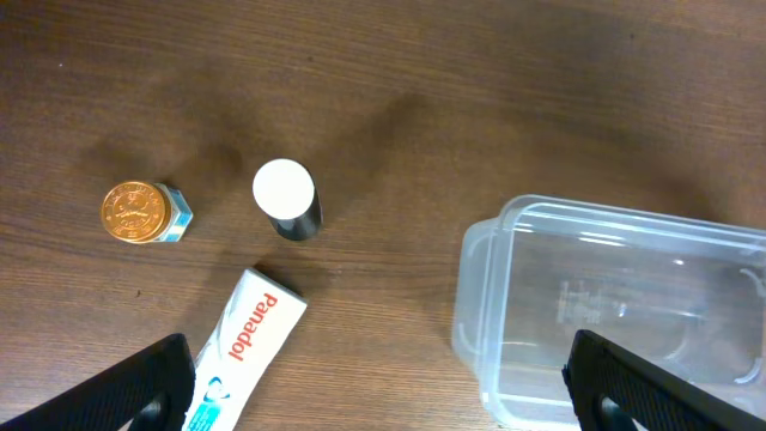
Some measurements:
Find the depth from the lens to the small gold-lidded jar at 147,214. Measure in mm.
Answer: roughly 243 mm
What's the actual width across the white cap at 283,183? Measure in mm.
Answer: roughly 31 mm
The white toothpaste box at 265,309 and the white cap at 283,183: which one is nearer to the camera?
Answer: the white cap
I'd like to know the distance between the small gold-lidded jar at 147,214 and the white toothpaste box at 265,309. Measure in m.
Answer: roughly 0.096 m
